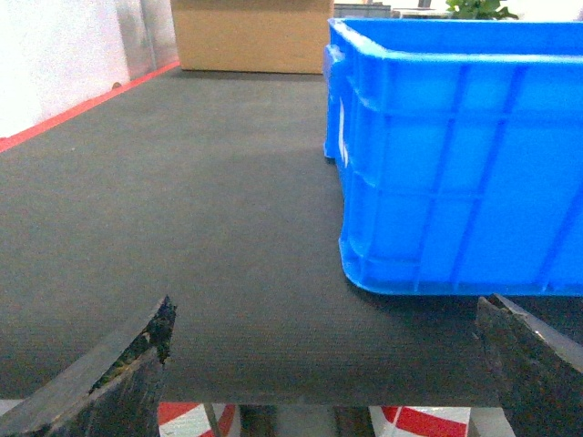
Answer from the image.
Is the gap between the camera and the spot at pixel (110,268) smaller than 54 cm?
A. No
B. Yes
B
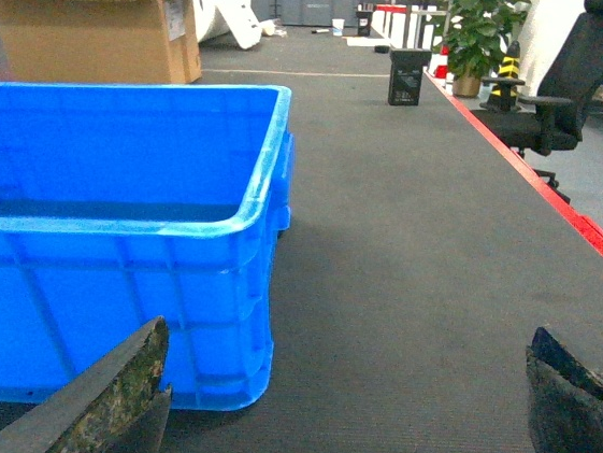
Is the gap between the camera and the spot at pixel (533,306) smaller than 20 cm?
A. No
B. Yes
A
